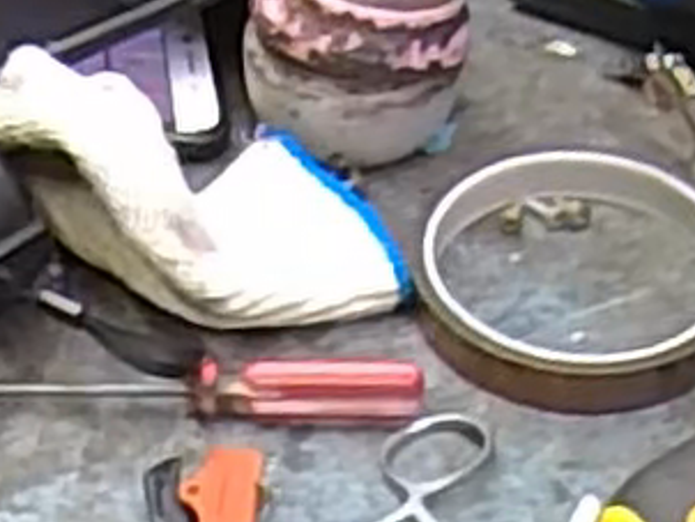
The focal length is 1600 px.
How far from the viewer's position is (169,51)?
19.68 inches

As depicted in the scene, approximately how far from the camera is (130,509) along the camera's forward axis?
15.09 inches

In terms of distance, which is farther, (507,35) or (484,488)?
(507,35)

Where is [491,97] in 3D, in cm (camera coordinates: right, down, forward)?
(4.5, -5.2, 50.5)

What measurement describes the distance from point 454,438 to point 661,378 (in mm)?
54

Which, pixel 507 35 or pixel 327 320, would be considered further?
pixel 507 35

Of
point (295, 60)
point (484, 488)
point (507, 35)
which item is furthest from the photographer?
point (507, 35)

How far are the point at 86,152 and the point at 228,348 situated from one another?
0.214 feet

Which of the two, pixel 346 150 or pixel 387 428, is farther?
pixel 346 150

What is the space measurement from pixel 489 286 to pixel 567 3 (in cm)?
12.7

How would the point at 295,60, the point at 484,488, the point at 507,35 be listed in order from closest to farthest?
the point at 484,488 < the point at 295,60 < the point at 507,35

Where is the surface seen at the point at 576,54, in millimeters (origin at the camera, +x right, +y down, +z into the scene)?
(74, -67, 516)

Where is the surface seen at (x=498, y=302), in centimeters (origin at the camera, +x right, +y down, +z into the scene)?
(4.1, 1.1, 43.5)

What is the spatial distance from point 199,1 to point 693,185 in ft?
0.498

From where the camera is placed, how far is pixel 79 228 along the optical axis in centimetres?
43.0

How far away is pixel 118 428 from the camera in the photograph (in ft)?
1.325

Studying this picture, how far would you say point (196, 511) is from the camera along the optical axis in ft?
1.199

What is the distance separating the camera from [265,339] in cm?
42.3

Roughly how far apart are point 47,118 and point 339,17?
0.084m

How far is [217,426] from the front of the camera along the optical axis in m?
0.403

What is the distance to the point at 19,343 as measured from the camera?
42.9cm

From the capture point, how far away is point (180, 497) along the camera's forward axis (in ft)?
1.210

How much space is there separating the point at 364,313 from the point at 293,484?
5.7 cm
